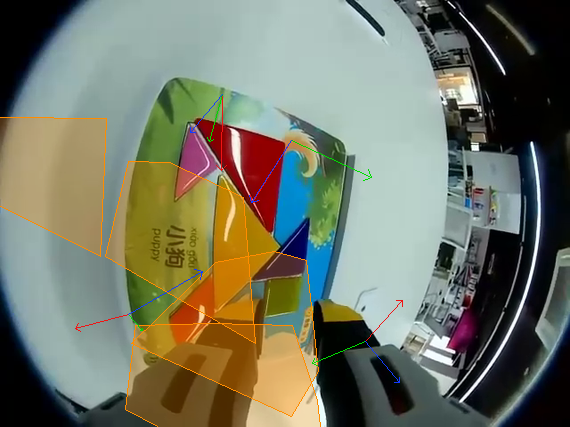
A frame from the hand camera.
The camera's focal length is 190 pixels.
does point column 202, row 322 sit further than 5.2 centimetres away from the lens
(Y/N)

Y

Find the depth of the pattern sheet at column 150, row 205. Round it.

8 centimetres, roughly.

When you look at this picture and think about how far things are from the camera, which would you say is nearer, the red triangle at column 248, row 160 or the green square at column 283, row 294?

The red triangle sits closer.

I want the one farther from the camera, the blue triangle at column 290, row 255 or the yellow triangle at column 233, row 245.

The blue triangle is the farther one.

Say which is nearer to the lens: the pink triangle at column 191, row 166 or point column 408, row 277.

Should be the pink triangle at column 191, row 166.

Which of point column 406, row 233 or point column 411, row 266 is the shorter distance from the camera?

That would be point column 406, row 233.

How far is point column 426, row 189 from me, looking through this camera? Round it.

Somewhere near 37 centimetres.

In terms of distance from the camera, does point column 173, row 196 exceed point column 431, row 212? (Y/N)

N

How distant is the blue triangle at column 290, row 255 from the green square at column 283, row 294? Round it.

Approximately 3 centimetres.

